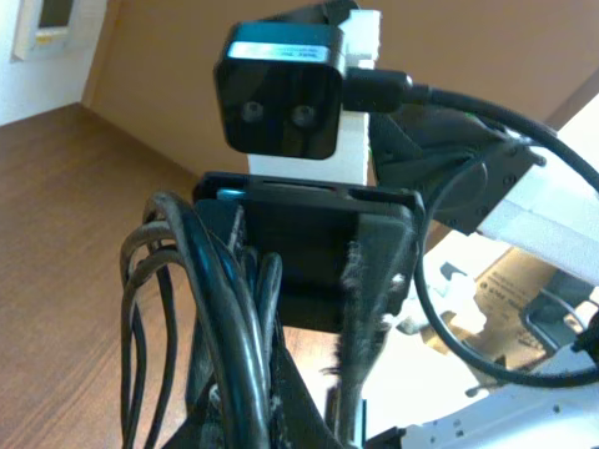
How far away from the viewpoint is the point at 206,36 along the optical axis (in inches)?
31.76

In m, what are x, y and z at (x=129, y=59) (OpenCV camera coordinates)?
(-0.370, -0.360, 0.848)

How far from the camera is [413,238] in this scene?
15.8 centimetres

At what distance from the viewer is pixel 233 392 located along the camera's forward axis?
67 millimetres

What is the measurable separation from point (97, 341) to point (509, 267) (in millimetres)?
2656

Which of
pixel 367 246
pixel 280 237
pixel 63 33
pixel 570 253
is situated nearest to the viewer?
pixel 367 246

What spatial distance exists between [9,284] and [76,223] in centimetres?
15.9

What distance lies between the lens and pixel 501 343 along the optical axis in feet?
9.256

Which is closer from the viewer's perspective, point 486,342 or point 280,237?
point 280,237

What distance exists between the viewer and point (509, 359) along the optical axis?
2851 millimetres

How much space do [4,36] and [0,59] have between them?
3.7 centimetres

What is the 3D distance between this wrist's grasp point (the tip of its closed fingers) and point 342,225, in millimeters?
85

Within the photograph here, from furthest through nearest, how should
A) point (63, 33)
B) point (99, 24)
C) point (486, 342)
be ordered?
point (486, 342) > point (99, 24) > point (63, 33)

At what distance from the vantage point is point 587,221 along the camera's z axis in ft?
0.830

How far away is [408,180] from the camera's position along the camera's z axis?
22.5cm

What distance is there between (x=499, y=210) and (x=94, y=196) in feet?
2.176

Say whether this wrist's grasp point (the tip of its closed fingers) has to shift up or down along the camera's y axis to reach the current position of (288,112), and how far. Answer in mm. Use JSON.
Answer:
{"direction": "up", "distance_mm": 74}

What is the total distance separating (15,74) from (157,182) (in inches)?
12.31

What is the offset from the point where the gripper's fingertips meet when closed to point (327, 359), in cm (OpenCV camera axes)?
(5.7, 20.4, 62.3)

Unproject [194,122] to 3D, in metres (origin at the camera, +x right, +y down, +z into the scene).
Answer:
(-0.237, -0.228, 0.890)

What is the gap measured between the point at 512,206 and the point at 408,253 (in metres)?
0.125

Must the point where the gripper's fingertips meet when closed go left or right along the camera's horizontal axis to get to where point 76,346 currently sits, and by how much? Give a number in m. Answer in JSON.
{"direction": "left", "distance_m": 0.269}

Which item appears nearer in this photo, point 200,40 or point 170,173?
point 200,40

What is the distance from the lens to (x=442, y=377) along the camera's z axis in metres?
2.259

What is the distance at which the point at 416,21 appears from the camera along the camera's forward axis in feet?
2.404

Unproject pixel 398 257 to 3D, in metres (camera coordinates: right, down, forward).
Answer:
(0.035, 0.012, 0.150)

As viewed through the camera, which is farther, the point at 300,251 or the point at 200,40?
the point at 200,40
